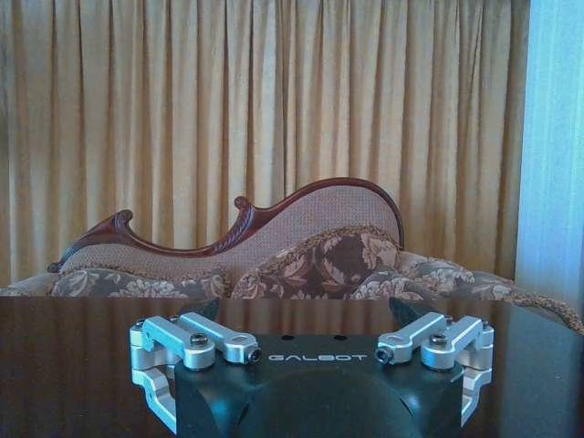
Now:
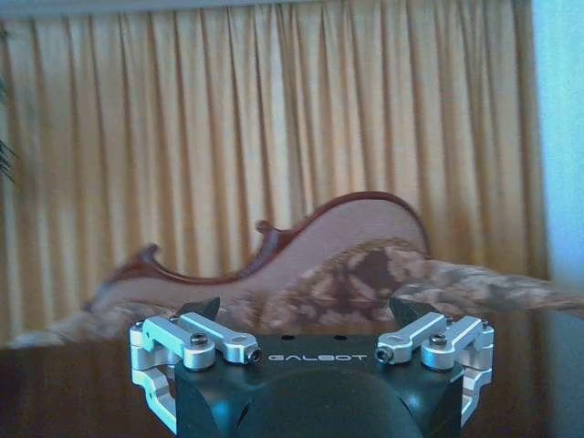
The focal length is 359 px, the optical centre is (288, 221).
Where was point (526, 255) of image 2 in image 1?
[495, 256]
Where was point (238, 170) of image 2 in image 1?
[222, 143]
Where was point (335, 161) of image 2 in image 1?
[320, 144]
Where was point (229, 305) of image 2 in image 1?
[200, 279]
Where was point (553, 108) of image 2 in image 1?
[537, 114]
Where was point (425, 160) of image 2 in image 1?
[409, 153]
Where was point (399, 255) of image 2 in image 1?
[373, 243]
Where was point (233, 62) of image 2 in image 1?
[226, 31]
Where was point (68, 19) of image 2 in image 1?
out of view
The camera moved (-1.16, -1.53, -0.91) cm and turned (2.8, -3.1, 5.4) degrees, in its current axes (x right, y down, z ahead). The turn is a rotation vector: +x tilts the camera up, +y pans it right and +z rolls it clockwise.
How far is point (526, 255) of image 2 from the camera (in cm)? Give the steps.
Same point in image 1: (495, 256)
Lens distortion: small
Without the rotation = (495, 256) rotated by (-2.8, 3.1, -5.4) degrees = (526, 254)
Shift in y = 254 − 255 = -1 px, too small to triangulate
Depth ≈ 231.5 cm
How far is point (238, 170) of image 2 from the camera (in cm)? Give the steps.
Same point in image 1: (222, 143)
Lens distortion: small
Without the rotation = (222, 143) rotated by (-2.8, 3.1, -5.4) degrees = (236, 167)
Shift in y = 167 − 170 = -3 px, too small to triangulate
Depth ≈ 227.6 cm
